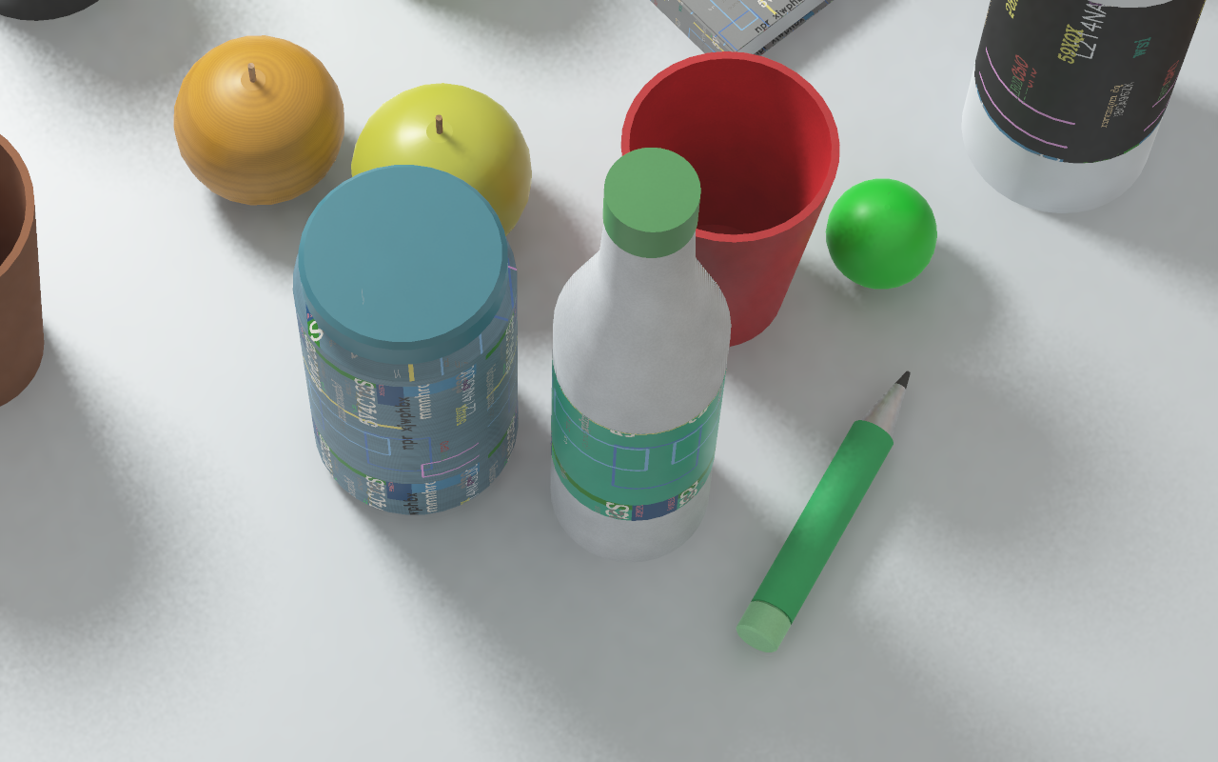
The cup near 743,169 is how far from the camera?
(a) 1166 cm
(b) 541 cm
(c) 117 cm
(d) 251 cm
(c)

Can you tell me which is farther away, the bottle near 638,370 or the ball near 881,233?
(a) the ball
(b) the bottle
(a)

In three-dimensional space, how far apart are the bottle near 638,370 and the cup near 743,169?
(a) 10 cm
(b) 6 cm
(c) 18 cm
(d) 33 cm
(c)

